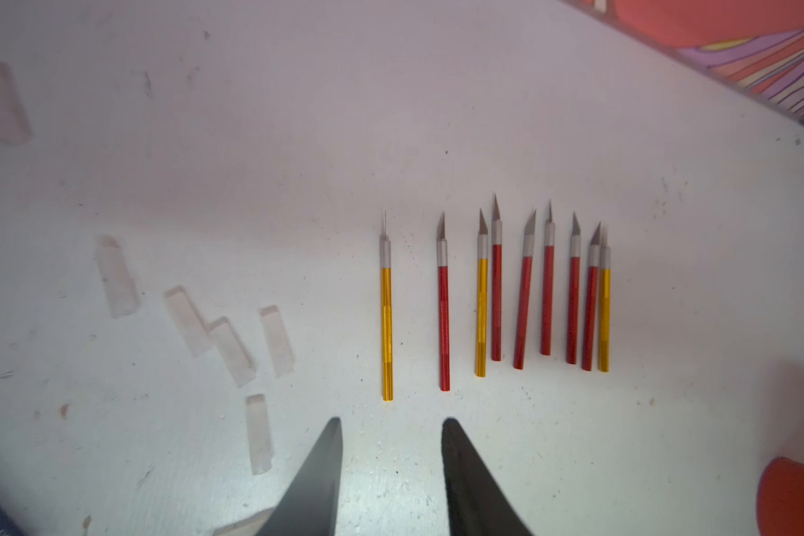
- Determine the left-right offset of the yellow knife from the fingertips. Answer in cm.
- 0.3 cm left to line up with the yellow knife.
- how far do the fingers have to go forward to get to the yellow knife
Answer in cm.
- That'd be 12.9 cm.
